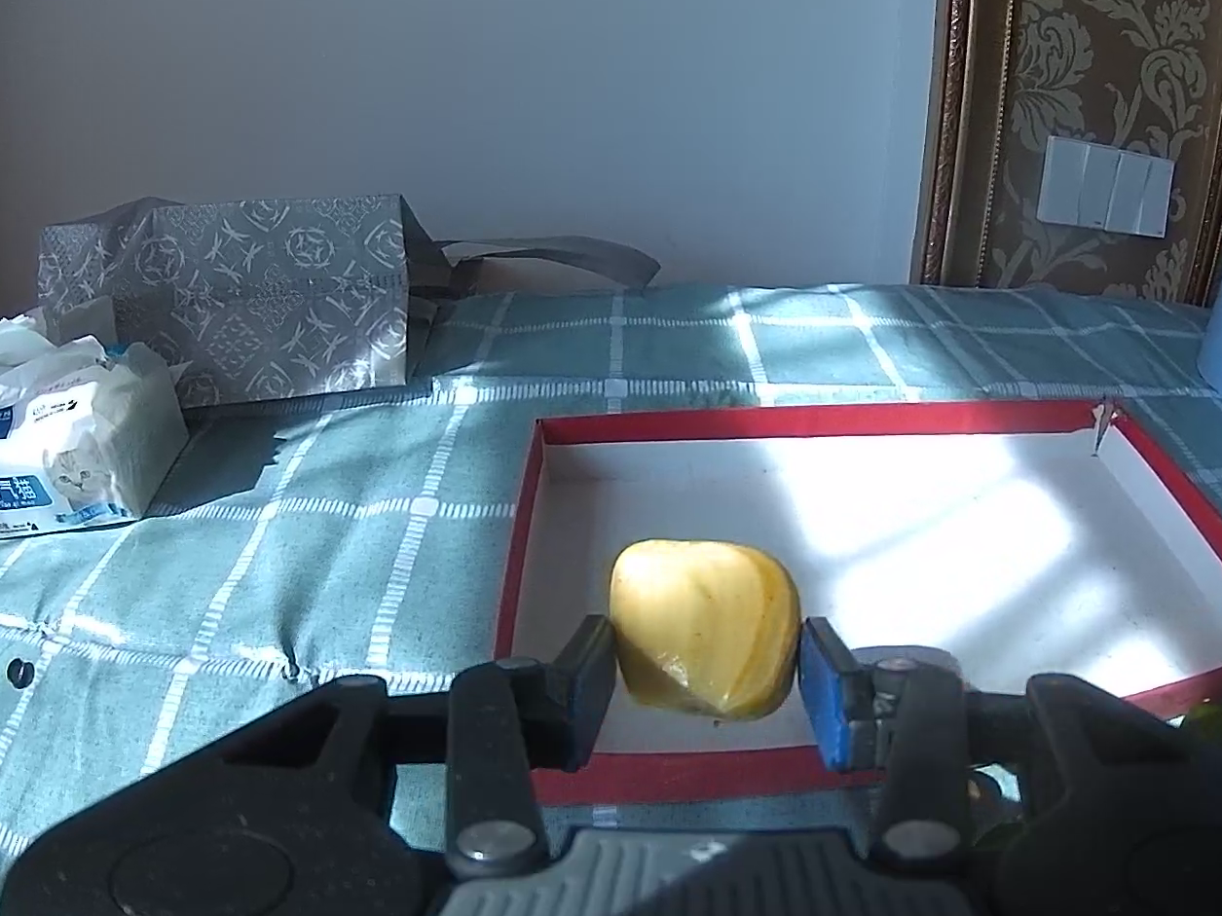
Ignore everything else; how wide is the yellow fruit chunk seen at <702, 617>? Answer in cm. 3.6
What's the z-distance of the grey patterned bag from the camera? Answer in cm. 38.5
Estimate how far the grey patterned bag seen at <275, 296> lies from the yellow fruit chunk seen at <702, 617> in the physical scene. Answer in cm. 39.0
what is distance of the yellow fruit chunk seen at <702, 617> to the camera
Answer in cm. 13.1
